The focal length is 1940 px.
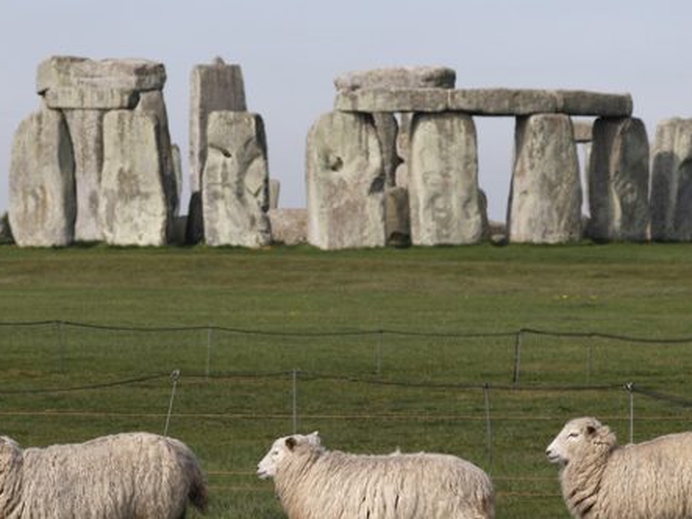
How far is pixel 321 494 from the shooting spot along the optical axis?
14686 mm

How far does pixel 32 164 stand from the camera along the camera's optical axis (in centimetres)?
5928

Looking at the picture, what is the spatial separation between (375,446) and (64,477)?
9022 millimetres

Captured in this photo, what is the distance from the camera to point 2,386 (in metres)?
29.8

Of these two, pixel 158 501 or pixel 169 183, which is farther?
pixel 169 183

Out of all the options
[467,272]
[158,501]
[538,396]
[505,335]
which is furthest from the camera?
[467,272]

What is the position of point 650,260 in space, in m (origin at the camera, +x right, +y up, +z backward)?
(8.21, -0.02, -52.67)

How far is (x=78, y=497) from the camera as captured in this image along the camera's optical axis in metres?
14.9

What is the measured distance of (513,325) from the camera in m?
37.8

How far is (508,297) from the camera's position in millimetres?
43886

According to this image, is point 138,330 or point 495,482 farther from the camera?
point 138,330

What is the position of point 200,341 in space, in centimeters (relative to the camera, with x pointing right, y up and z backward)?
(-266, -150, -3554)

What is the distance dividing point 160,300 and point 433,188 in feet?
48.4

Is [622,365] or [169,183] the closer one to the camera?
[622,365]

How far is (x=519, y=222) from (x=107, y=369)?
90.8 feet

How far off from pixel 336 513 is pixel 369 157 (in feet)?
139

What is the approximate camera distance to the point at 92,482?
1489 centimetres

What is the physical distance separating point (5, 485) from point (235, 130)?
43.4 metres

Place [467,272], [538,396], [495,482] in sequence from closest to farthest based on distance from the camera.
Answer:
1. [495,482]
2. [538,396]
3. [467,272]

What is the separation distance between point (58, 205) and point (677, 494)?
148 ft

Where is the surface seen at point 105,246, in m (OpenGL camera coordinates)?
(-7.19, 0.40, -57.90)

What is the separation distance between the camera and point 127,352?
33.7 m

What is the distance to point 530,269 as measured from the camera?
4927cm
